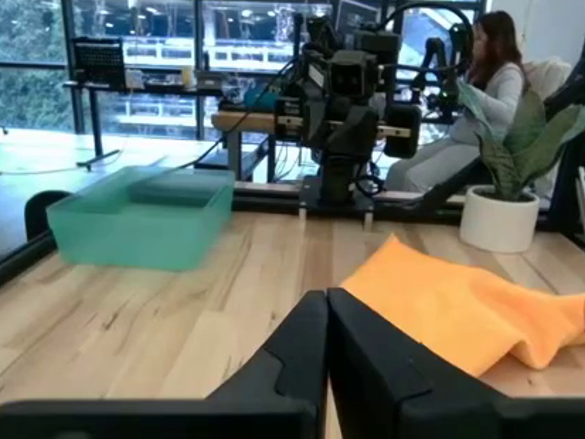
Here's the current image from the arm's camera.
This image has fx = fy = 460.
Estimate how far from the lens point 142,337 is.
Looks like 41 centimetres.
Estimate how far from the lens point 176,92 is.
Looks like 328 centimetres.
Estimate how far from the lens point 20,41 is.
Looks like 381 centimetres.
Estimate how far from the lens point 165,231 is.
Looks like 53 centimetres.
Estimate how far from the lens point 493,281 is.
Looks like 51 centimetres.
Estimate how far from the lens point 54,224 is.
Looks like 54 centimetres.
